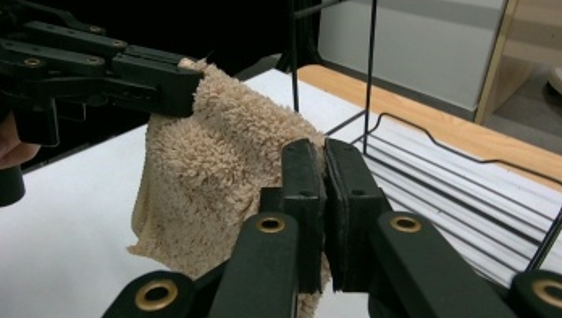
Give me the range from the camera to point (x=433, y=136). I need it in m. Number only.
Answer:
0.465
By what amount is point (x=351, y=81) deeper than point (x=65, y=265) (m)? Number only.
Answer:
0.286
depth of point (x=218, y=142)
I need it in m. Number only.
Answer:
0.160
How far does point (x=559, y=52) lie from the point of view of this shot (m)? Number only.
Answer:
1.140
Which one is closer to the lens, point (x=527, y=128) or point (x=217, y=175), in this image?
Answer:
point (x=217, y=175)
